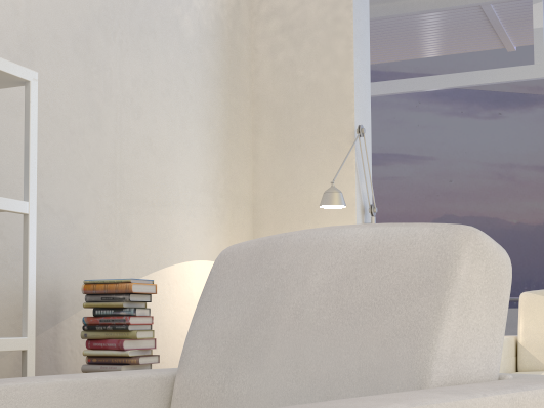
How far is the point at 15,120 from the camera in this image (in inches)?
150

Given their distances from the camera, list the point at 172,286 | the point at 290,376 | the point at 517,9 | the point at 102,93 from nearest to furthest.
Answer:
the point at 290,376 → the point at 102,93 → the point at 172,286 → the point at 517,9

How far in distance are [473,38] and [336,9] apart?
12.3 feet

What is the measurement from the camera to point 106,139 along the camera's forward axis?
4430 millimetres

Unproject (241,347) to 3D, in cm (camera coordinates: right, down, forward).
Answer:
(-6, 27, 170)

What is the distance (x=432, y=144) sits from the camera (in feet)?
42.7

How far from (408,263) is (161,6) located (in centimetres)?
375

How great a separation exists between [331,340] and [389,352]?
4.9 inches

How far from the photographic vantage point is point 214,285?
73.2 inches

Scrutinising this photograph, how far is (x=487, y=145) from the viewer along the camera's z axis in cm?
1328

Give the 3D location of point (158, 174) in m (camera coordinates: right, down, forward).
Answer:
(-0.61, -0.15, 4.87)

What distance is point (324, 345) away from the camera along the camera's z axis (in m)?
1.56

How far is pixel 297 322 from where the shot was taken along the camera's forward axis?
1630mm

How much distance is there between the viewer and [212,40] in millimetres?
5566

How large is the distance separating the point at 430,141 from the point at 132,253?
29.6 feet

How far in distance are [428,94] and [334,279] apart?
38.7 ft

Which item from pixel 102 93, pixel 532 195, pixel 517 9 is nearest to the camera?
pixel 102 93

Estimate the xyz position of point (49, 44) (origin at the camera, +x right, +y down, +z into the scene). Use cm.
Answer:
(-98, -70, 407)

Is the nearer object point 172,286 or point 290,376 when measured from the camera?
point 290,376

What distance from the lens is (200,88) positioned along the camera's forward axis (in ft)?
17.7

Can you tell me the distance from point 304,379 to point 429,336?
25cm

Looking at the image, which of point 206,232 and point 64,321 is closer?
point 64,321
